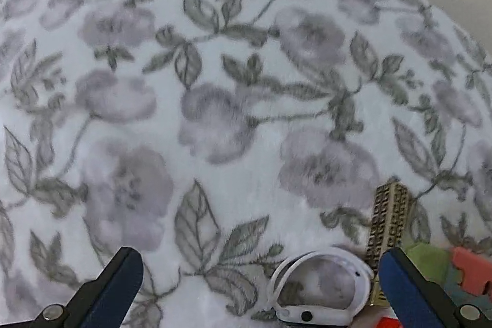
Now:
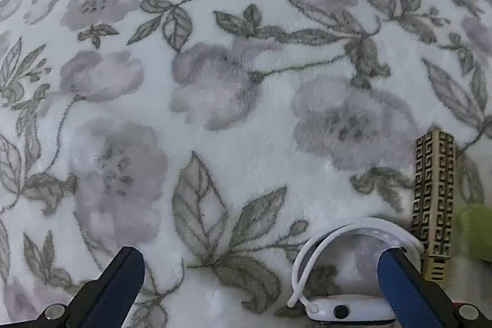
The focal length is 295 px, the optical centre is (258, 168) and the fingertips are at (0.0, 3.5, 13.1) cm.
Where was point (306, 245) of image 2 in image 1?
[282, 264]
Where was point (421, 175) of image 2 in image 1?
[377, 217]
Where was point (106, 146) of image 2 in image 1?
[120, 165]
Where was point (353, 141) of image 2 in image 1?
[325, 184]
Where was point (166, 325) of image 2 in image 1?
[160, 321]
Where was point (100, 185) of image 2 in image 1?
[110, 197]
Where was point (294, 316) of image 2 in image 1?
[267, 320]
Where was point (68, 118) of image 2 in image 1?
[84, 134]
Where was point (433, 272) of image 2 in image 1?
[380, 294]
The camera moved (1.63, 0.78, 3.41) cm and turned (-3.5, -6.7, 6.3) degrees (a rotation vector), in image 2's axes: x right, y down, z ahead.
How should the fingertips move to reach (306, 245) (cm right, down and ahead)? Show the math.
Same point in image 1: (282, 264)
Lens distortion: small
Corrected for the turn = (282, 264) rotated by (3.5, 6.7, -6.3) degrees = (326, 241)
Shift in x = 326 - 306 = 20 px
Pixels from centre = 326 - 258 = 68 px
Depth = (focal length × move right - pixels from centre × move ahead) / shift = (295 × 1.63 - 68 × 3.41) / 20 = (480.85 - 231.88) / 20 = 248.97 / 20 = 12.4 cm
Right of the camera = (x - centre x) × depth / focal length = (306 - 258) × 12.4 / 295 = 2.0 cm
Down from the camera = (y - centre y) × depth / focal length = (245 - 168) × 12.4 / 295 = 3.2 cm
From the fingertips = (right, down, depth) - fingertips = (2.0, 3.2, 12.4) - (0.0, 3.5, 13.1) = (2.0, -0.3, -0.7) cm
If I closed now, would that point be between the fingertips? maybe
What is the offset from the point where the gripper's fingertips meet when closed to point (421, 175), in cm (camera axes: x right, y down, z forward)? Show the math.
Same point in image 1: (377, 217)
Lens distortion: too large to triangulate
Estimated depth ≈ 13.7 cm
Right of the camera ≈ 8.5 cm
Down from the camera ≈ 0.4 cm
From the fingertips = (right, down, depth) - fingertips = (8.5, 0.4, 13.7) - (0.0, 3.5, 13.1) = (8.5, -3.1, 0.6) cm
If I closed now, would that point be between the fingertips? no
